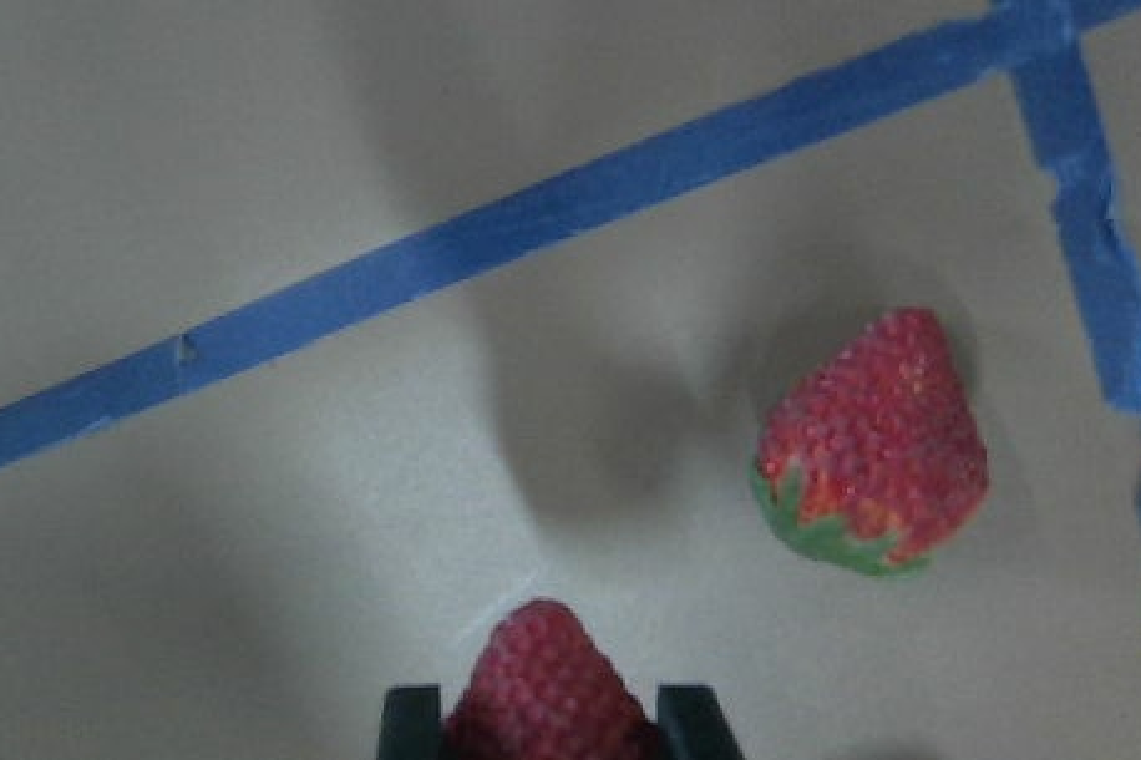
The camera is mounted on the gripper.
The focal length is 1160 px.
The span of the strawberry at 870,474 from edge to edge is 33 millimeters.
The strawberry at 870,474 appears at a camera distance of 157 millimeters.
